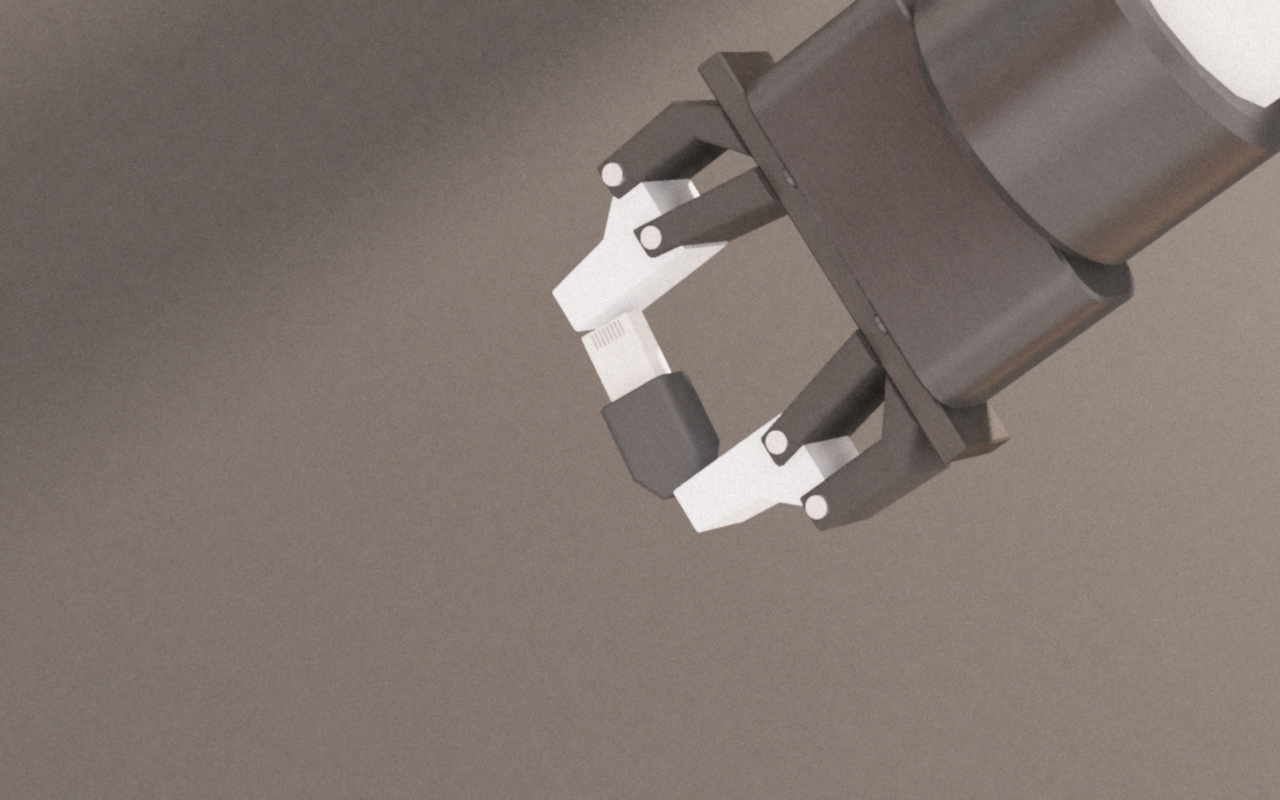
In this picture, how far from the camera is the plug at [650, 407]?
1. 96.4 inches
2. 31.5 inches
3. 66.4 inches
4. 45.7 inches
2
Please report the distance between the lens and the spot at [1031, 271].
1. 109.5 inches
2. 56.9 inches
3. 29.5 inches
3
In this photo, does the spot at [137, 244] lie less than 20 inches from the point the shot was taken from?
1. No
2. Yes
1
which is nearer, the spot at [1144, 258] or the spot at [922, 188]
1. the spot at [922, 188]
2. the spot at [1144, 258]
1
